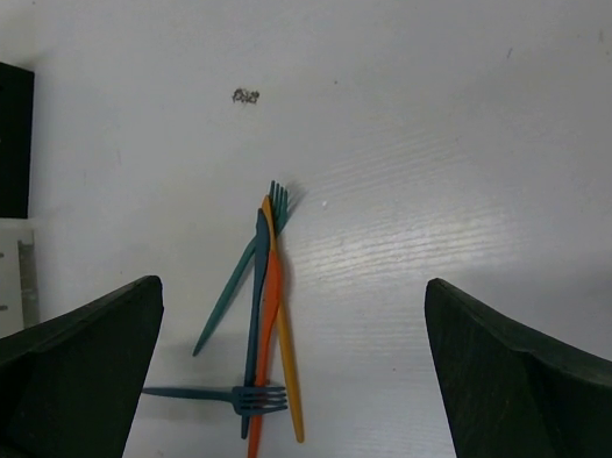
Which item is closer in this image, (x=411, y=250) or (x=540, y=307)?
(x=540, y=307)

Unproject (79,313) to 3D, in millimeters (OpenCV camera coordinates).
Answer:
(-54, 20, 109)

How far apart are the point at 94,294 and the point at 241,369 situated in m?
0.215

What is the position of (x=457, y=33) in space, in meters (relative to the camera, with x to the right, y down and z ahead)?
(0.096, -0.125, 0.288)

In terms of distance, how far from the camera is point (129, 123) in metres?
0.468

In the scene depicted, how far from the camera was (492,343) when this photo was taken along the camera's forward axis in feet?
0.305

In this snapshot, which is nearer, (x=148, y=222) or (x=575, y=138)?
(x=575, y=138)

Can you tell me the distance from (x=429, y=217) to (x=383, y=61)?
4.51 inches

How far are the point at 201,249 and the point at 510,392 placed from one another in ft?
1.135

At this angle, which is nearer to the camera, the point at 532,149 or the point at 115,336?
the point at 115,336

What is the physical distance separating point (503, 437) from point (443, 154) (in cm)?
22.6

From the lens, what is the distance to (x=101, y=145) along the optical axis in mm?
494

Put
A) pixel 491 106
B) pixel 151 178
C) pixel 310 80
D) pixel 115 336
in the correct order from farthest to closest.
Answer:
1. pixel 151 178
2. pixel 310 80
3. pixel 491 106
4. pixel 115 336

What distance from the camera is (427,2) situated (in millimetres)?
299

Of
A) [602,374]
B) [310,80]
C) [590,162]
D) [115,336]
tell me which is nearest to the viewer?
[602,374]

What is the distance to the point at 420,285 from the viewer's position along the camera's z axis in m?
0.297

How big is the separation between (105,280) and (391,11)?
38.0 centimetres

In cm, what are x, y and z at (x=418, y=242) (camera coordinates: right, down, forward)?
(7.3, 0.9, 29.8)

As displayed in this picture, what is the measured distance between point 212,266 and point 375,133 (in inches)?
7.17

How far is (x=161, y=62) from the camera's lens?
0.443 meters

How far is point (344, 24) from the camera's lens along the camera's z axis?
0.333 meters

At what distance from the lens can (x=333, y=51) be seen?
33.8cm

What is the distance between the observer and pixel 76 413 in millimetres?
96
